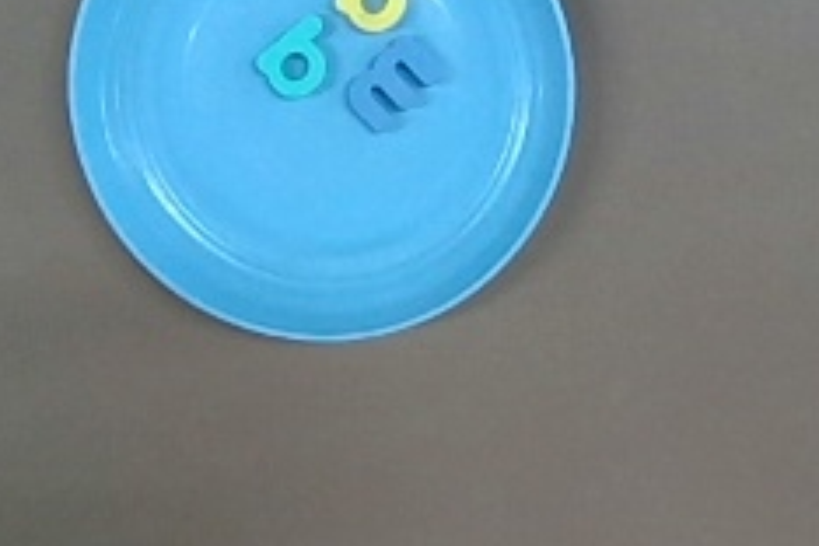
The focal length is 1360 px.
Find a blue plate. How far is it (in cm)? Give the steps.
Pixel: (330, 183)
Edges: (71, 87), (572, 87)
Size in pixels = 572 - 71 = 501 px
Real size ≈ 19.6 cm
Depth = focal length × real size / size in pixels = 1360 × 19.6 / 501 = 53.2 cm
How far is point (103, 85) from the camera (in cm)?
53.6
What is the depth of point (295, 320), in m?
0.55
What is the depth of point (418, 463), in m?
0.58
